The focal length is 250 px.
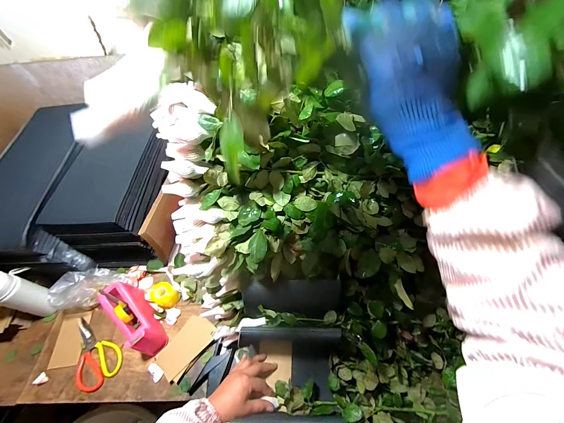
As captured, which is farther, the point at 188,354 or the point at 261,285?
the point at 188,354

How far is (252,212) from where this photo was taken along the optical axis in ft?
1.624

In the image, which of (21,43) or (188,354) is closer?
(188,354)

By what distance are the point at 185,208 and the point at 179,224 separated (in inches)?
1.36

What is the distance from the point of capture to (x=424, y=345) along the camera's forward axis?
22.93 inches

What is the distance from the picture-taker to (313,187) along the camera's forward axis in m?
0.518

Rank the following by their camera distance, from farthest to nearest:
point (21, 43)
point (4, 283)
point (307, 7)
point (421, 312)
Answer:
point (21, 43) → point (4, 283) → point (421, 312) → point (307, 7)

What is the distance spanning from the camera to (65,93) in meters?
0.950

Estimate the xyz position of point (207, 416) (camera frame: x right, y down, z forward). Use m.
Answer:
(-0.134, 0.369, 0.453)

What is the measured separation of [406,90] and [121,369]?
2.893 feet

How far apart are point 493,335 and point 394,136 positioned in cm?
21.2

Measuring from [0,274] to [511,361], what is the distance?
102.8cm

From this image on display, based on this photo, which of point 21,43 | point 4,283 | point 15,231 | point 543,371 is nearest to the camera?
point 543,371

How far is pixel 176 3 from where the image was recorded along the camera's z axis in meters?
0.209

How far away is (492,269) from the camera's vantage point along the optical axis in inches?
9.26

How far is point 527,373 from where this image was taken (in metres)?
0.205

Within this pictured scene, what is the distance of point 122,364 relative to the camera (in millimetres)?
679

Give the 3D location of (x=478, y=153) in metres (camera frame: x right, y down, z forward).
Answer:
(0.187, -0.055, 0.239)

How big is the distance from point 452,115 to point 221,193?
1.253 feet

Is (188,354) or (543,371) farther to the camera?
(188,354)

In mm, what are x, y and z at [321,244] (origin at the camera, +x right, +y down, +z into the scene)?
(78, 64, 488)

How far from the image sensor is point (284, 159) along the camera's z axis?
0.476 meters

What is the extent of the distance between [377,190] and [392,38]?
0.344m
